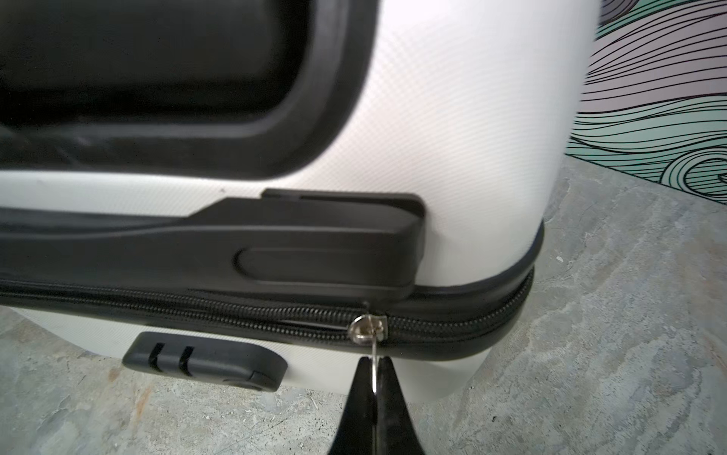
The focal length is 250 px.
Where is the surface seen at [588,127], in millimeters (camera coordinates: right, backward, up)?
(403, -467, 167)

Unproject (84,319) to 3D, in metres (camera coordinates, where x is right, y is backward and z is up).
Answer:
(-0.136, -0.122, -0.041)

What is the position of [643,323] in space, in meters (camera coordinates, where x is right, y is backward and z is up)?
(0.319, -0.295, -0.106)

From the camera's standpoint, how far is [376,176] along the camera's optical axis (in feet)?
0.202

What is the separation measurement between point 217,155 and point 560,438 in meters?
0.324

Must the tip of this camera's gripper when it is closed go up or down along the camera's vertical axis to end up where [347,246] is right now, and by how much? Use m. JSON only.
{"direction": "up", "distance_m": 0.046}

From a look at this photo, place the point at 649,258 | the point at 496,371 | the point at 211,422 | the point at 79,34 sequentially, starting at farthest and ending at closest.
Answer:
1. the point at 649,258
2. the point at 496,371
3. the point at 211,422
4. the point at 79,34

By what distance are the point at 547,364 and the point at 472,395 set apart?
9.0 centimetres

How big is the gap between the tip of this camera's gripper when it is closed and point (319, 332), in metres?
0.023

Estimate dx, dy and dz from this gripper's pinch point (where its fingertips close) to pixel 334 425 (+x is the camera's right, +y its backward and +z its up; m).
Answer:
(-0.030, -0.125, -0.109)

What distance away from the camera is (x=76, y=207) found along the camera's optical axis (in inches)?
2.81

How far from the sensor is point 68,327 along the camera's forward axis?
0.130 m

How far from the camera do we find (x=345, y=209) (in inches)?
2.39

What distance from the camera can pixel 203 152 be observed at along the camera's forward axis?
0.198ft

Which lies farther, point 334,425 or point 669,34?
point 669,34

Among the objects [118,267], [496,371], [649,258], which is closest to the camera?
[118,267]

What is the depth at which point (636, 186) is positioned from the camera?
1.476 feet

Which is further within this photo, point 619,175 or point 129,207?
point 619,175

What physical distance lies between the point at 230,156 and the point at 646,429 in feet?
1.264

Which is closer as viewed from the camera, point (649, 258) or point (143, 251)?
point (143, 251)

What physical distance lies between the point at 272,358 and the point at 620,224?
51.4cm

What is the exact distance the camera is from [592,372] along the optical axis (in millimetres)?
259

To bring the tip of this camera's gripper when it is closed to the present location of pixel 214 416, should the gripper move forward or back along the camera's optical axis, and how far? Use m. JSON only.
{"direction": "forward", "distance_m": 0.123}

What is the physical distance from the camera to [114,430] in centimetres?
21.0

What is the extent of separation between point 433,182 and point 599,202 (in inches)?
20.08

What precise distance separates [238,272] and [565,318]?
0.353 m

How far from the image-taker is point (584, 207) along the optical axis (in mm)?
409
